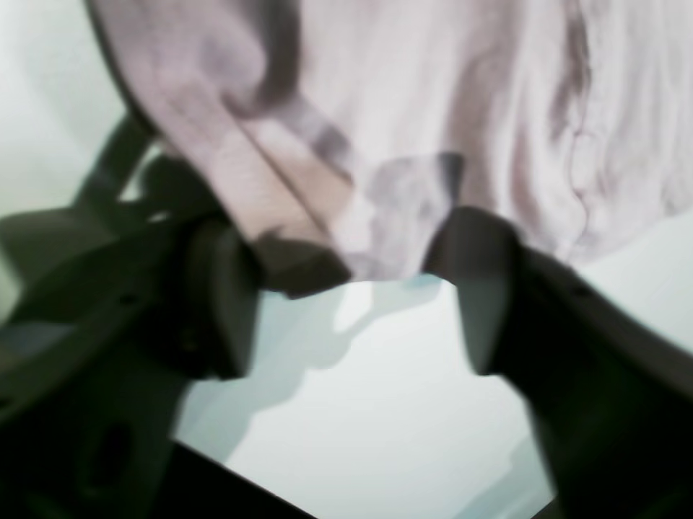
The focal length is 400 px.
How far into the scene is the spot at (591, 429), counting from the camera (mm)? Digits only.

66

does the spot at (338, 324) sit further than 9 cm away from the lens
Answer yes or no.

Yes

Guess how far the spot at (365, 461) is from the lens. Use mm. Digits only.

219

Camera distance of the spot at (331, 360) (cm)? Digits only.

16.7

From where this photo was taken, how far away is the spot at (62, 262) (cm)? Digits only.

10.7

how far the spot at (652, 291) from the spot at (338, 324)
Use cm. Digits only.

25.2

